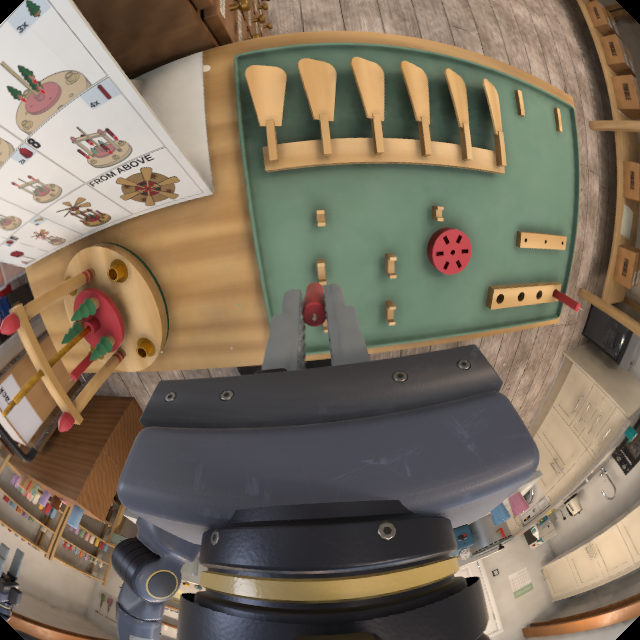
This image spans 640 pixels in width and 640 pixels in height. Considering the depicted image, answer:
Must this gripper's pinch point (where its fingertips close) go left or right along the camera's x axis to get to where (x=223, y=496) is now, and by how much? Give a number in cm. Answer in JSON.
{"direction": "left", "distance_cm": 1.7}

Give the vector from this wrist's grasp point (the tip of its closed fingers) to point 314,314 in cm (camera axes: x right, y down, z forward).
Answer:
(0.1, 0.9, -2.2)

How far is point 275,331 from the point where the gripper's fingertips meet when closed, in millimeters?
49

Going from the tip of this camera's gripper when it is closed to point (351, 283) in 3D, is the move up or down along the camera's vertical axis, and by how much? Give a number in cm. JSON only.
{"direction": "up", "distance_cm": 3.1}

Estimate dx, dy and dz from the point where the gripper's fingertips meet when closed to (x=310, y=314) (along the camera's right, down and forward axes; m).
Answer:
(-0.001, 0.009, -0.020)

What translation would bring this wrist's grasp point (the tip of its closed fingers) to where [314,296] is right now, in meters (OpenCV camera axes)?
(0.000, -0.002, -0.007)

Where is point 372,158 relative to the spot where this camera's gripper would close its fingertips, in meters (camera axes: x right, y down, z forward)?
(0.057, -0.151, 0.064)

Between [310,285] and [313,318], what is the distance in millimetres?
65

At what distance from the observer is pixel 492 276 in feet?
1.017

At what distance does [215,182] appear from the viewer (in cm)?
25.0

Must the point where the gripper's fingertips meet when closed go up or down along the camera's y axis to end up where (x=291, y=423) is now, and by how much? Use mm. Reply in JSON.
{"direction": "down", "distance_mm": 38}

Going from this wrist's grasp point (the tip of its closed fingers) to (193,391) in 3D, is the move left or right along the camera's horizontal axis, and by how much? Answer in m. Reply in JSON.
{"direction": "left", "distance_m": 0.036}

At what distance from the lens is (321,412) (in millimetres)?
64

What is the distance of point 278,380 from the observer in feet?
0.247

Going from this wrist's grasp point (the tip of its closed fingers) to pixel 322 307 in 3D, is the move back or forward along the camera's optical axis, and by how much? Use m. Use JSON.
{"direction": "back", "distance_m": 0.021}

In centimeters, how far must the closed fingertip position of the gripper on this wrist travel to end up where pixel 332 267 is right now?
14.4

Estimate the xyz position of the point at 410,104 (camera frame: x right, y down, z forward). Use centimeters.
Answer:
(10.1, -24.0, 21.1)

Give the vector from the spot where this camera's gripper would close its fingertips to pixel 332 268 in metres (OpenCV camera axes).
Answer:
(0.018, -0.047, 0.135)
